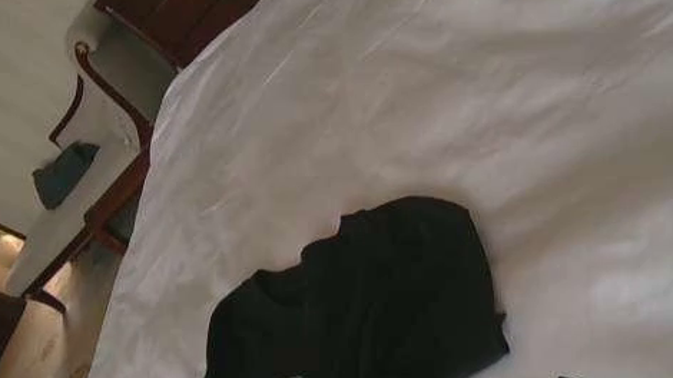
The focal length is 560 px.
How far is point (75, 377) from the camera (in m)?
2.918
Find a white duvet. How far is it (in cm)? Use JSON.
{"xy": [635, 90], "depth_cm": 44.0}
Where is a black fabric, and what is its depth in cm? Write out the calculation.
Position in the image: (56, 181)
Edge pixels: (39, 195), (90, 144)
Size in pixels = √((90 − 39)² + (195 − 144)²) = 72 px
Actual size ≈ 44.0 cm
Depth = focal length × actual size ÷ size in pixels = 560 × 44.0 ÷ 72 = 342.2 cm
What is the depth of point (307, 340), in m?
0.583
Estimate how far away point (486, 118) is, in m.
0.554
